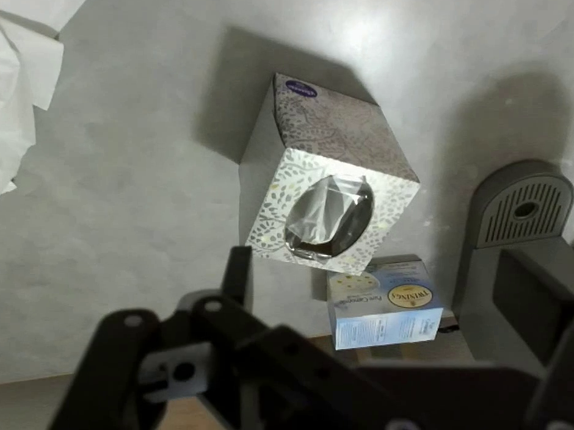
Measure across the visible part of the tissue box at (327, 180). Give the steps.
Physical span: about 16.1 cm
Edge pixels: (300, 264), (355, 99)
Span in pixels = sqrt((355 - 300)^2 + (264 - 99)^2) = 174 px
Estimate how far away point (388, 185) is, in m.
0.34
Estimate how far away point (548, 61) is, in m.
0.42
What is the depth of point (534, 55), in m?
0.42
